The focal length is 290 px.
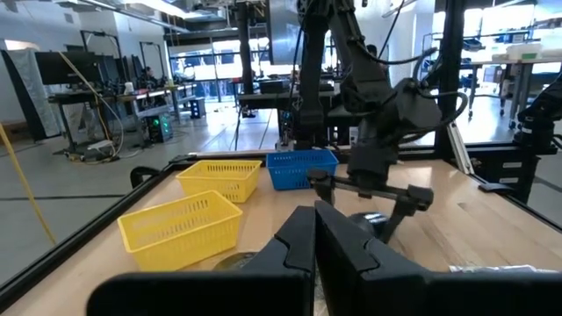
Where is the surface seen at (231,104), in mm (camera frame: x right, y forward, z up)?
(-802, 4400, 879)

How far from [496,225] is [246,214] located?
0.414 m

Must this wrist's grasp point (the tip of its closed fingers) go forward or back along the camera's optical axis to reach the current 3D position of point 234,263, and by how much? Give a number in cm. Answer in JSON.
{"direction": "forward", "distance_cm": 28.3}

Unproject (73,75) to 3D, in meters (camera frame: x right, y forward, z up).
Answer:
(-2.484, 3.328, 1.026)

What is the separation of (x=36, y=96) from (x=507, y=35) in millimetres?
5876

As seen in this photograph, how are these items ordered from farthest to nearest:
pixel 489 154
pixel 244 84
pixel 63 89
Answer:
pixel 63 89 > pixel 244 84 > pixel 489 154

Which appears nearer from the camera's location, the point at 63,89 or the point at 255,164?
the point at 255,164

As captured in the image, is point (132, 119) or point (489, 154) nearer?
point (489, 154)

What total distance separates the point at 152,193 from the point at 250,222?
292 millimetres

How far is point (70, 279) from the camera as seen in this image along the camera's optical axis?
390 millimetres

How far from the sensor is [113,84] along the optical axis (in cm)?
349.6

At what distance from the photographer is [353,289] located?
6.1 cm

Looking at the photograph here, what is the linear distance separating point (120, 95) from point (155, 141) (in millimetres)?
801

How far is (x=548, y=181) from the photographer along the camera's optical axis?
2.334 meters

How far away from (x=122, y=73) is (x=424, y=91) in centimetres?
431.0

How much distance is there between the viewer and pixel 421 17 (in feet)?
12.068

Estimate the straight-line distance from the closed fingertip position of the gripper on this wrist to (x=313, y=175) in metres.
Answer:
0.330

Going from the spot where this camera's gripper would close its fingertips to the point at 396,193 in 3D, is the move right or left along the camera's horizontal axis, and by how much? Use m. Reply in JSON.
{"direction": "right", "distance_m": 0.147}

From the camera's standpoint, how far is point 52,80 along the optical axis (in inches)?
127.50

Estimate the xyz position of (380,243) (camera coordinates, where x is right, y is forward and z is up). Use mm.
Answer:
(24, 71, -21)

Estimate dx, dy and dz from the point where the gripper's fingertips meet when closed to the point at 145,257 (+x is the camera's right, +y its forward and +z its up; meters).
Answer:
(-0.179, 0.236, -0.098)

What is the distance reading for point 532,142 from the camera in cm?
73.2

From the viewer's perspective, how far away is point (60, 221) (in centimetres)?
213.3

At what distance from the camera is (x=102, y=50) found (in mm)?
3995

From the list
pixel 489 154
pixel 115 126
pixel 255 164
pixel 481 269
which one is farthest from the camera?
pixel 115 126

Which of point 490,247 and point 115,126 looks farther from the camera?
point 115,126

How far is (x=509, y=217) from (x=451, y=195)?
101mm
